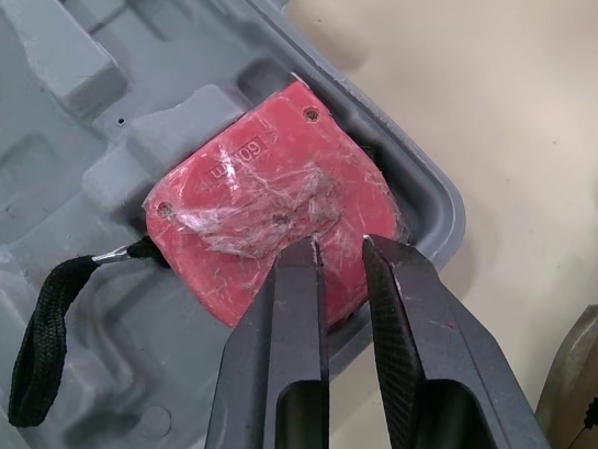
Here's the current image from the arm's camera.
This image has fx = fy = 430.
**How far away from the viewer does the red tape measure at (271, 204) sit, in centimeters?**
9.8cm

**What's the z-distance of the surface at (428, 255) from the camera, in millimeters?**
103mm

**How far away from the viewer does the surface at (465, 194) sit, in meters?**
0.112m

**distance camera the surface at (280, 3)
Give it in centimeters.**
11.4cm

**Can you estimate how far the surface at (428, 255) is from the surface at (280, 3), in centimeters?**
7.7cm

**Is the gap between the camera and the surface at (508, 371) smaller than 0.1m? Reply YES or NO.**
YES

